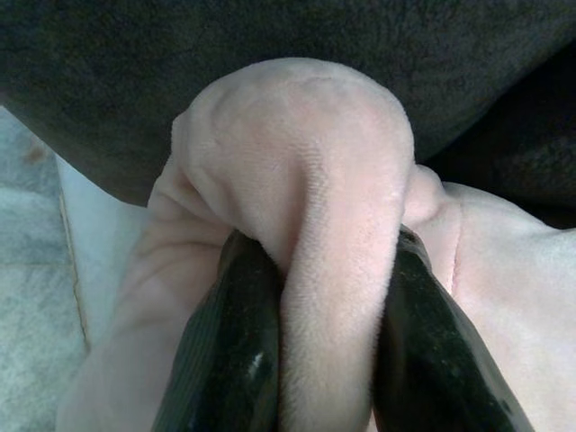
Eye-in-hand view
Tell me which of the spot at pixel [115, 58] and the spot at pixel [243, 88] sits nearer to the lens. -> spot at pixel [243, 88]
how much deeper in the frame is the spot at pixel [543, 370] than the spot at pixel [289, 186]
In cm, please. Number only. -> 3.1
how far away is the spot at pixel [444, 43] from the camera in this shot
In cm, please. Number only. -> 10.5
Depth of the spot at pixel [355, 337] from the viewer (cm)? Number only. -> 5.8
I want to know how far the spot at pixel [115, 58] is from the spot at pixel [289, 186]. In cm, please. Number only. -> 9.1
